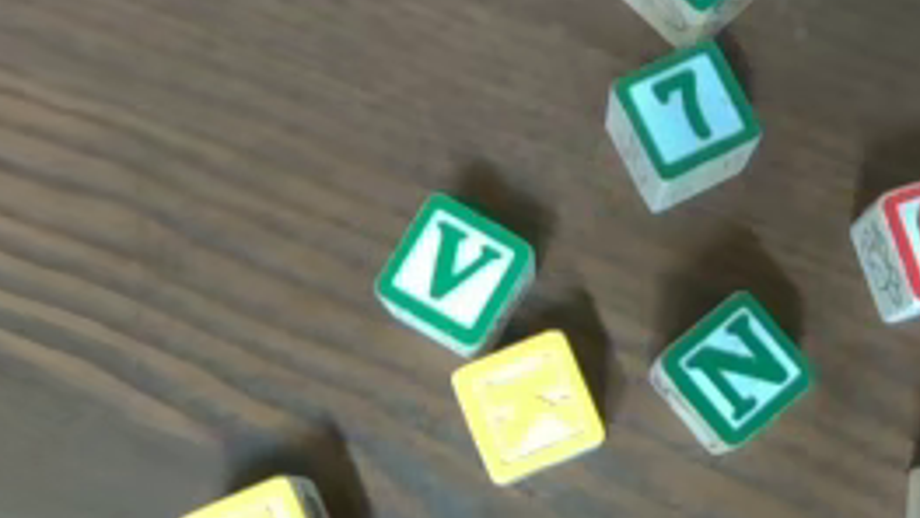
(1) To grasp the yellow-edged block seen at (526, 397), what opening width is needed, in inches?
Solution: Approx. 1.2 inches.
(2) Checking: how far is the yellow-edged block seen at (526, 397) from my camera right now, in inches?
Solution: Approx. 11.1 inches.
